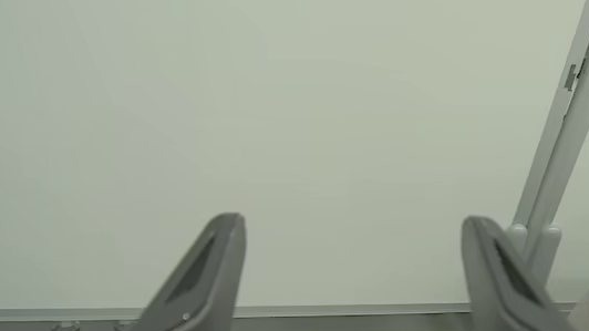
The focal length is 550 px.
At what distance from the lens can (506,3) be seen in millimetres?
699

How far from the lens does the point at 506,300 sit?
8.1cm

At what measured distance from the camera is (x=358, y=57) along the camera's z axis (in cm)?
69.2

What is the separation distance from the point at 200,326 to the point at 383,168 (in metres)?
0.695

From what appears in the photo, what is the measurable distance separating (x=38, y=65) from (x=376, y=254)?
51.3 centimetres

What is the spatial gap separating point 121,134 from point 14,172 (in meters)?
0.134

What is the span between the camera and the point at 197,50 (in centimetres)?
65.6

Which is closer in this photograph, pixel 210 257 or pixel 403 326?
pixel 210 257

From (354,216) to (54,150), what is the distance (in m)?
0.400

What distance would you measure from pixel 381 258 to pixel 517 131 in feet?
0.905

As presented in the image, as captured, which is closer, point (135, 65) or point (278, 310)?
point (135, 65)

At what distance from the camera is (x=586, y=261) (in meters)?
0.898

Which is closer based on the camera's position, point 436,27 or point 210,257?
point 210,257

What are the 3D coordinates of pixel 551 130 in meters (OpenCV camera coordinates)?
(0.385, -0.054, 0.786)

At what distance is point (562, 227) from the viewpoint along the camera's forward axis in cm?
86.0

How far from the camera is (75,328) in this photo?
833 millimetres

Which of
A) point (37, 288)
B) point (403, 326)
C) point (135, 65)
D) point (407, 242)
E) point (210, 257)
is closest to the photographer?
point (210, 257)

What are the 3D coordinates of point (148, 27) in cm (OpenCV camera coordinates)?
(-16.2, -15.6, 63.7)

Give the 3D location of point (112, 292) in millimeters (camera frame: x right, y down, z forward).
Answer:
(-252, 178, 764)

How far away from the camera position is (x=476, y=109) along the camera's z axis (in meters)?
0.750

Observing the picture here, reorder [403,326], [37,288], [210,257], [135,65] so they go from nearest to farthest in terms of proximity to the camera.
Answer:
[210,257]
[135,65]
[37,288]
[403,326]

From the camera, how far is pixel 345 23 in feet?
2.213

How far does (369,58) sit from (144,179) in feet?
1.066
